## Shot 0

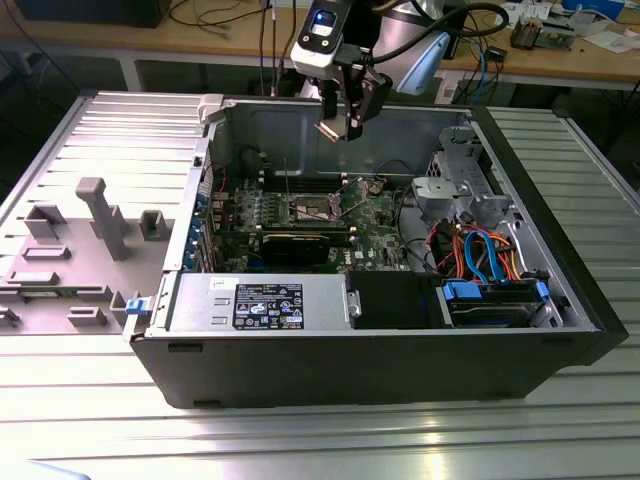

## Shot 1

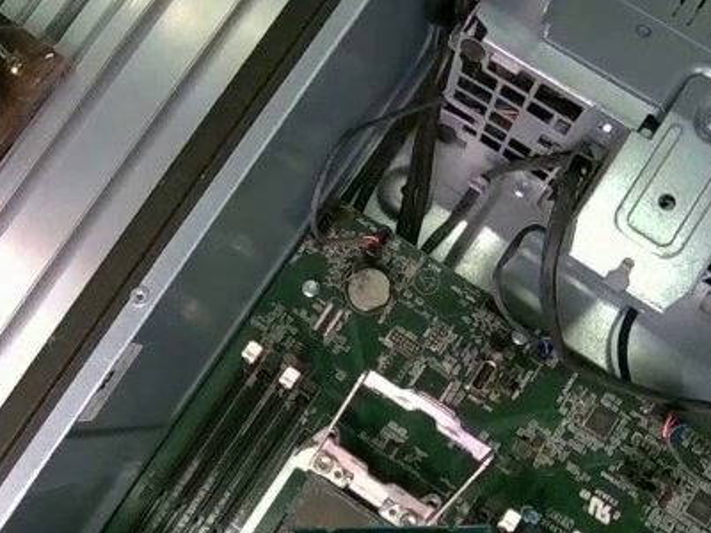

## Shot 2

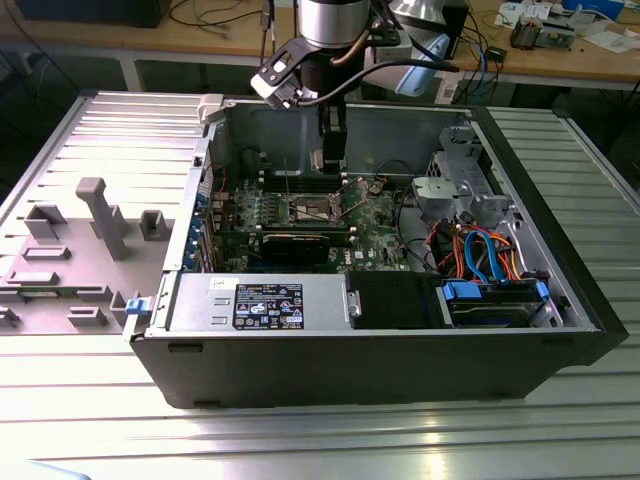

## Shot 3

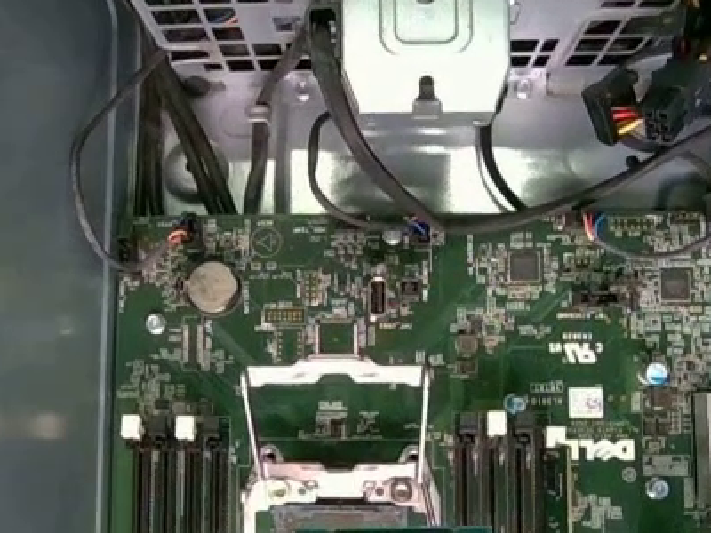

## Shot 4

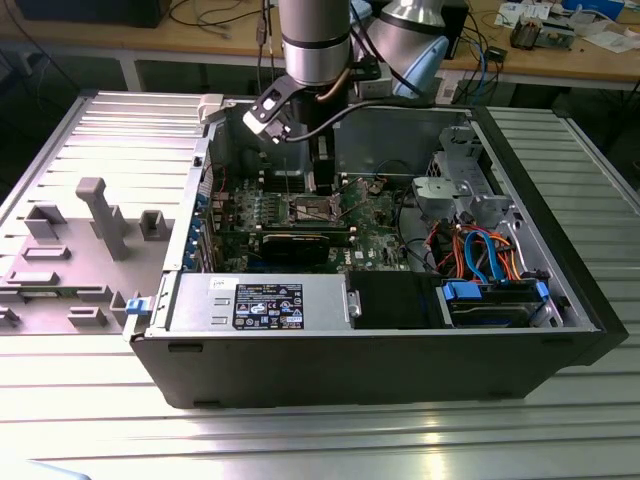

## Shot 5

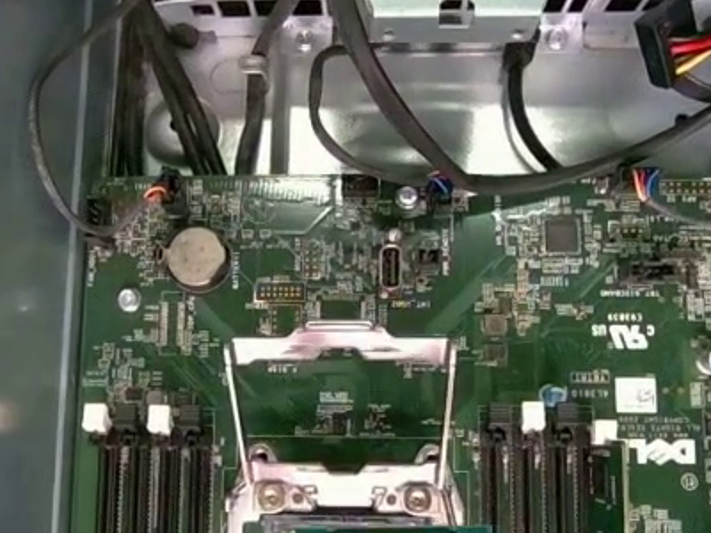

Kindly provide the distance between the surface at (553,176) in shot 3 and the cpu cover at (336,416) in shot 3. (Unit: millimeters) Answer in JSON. {"estimate_mm": 134}
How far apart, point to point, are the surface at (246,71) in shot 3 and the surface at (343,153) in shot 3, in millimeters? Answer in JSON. {"estimate_mm": 53}
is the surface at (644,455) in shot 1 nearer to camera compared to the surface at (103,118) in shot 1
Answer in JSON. {"estimate": true}
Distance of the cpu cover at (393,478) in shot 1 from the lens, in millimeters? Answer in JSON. {"estimate_mm": 317}
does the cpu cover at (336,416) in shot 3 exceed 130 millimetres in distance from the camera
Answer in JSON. {"estimate": true}
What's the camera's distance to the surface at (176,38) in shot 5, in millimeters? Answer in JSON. {"estimate_mm": 272}
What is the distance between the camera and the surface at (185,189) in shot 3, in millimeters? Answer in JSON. {"estimate_mm": 304}
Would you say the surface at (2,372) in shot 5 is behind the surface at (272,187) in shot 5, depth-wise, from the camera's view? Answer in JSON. {"estimate": false}
